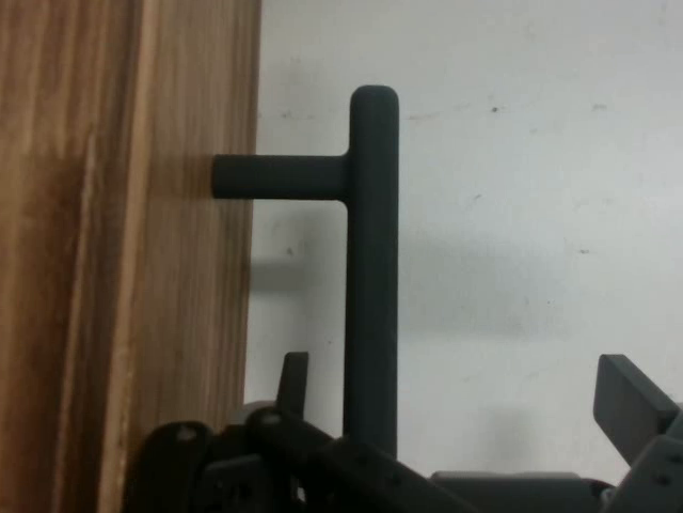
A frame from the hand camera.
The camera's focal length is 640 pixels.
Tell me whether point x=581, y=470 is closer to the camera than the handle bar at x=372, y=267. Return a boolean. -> False
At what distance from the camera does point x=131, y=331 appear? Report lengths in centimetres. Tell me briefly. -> Looking through the camera, point x=131, y=331 is about 13.0 centimetres away.
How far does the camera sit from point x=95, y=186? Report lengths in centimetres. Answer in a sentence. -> Seen from the camera, point x=95, y=186 lies at a depth of 12.5 centimetres.
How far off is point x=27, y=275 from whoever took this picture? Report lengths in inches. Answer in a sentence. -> In this image, the depth of point x=27, y=275 is roughly 4.7 inches.
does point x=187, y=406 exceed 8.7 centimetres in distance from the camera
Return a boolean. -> True
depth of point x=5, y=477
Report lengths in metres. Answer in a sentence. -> Relative to the camera, point x=5, y=477 sits at a depth of 0.113 metres.
